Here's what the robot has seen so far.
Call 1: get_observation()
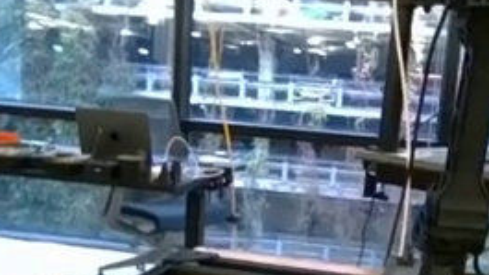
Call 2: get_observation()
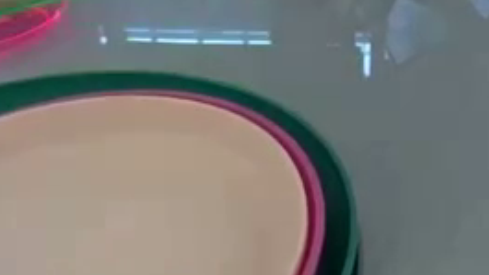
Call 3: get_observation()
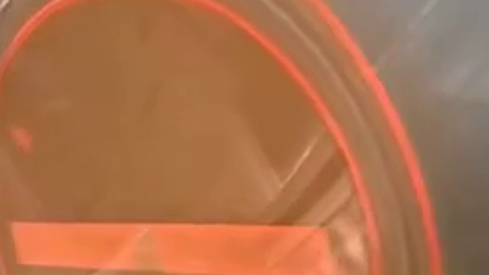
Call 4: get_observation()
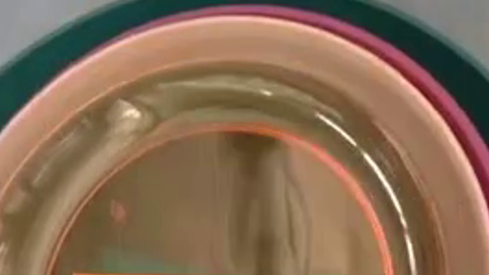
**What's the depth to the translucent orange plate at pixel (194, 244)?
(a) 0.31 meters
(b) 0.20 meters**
b

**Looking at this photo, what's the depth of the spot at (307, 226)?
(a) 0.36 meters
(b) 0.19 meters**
b

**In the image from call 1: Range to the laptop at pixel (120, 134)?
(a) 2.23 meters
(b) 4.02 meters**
a

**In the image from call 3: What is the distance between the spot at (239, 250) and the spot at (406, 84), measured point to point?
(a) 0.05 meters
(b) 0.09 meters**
a

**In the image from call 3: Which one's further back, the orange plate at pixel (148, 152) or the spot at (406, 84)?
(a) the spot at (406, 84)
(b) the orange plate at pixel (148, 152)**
b

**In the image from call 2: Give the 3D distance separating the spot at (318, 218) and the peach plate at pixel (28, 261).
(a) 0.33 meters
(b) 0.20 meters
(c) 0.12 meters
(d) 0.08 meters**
c

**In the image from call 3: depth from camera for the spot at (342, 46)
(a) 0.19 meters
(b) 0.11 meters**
b

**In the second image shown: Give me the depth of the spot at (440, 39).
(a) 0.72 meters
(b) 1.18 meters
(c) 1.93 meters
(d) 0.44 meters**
d

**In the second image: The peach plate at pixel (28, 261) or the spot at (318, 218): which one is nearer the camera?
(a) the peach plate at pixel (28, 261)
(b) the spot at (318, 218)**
b

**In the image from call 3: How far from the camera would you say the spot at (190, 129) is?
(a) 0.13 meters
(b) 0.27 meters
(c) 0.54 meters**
a

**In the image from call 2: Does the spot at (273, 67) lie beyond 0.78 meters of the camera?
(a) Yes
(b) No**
b

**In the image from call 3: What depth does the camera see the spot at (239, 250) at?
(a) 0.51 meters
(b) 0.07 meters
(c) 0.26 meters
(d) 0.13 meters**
d

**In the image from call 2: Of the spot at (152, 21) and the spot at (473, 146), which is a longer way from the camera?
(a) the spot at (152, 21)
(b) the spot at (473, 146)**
a

